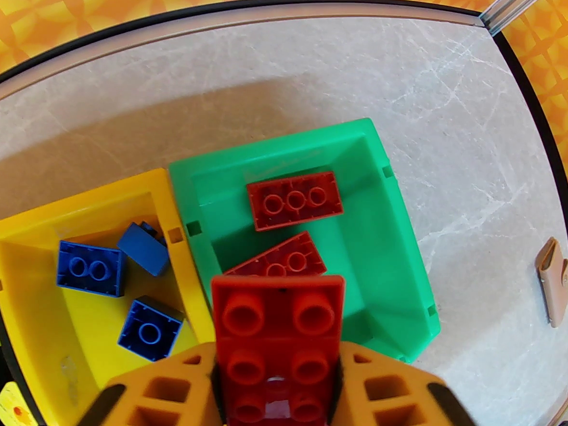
Suppose the image were accidentally flipped left-to-right. On which side of centre would the blue brick at x=89, y=268 then be, left or right?
=> right
To make the centring error on the yellow container at x=63, y=333 worse, should the camera be rotated right or left?
=> right
Scanning the photo bottom row first and moving up, which gets encountered later, the red lego at x=286, y=201 or the blue brick at x=89, y=268?
=> the red lego
Taking error as where the robot ended minus where it should be, in image x increasing rightward: if it should be at the blue brick at x=89, y=268 but ended at the red lego at x=286, y=201, is the error positive or negative?
=> positive
To crop the blue brick at x=89, y=268 out of the photo while keeping the red lego at x=286, y=201, which edge should you trim from: top or bottom?
=> bottom
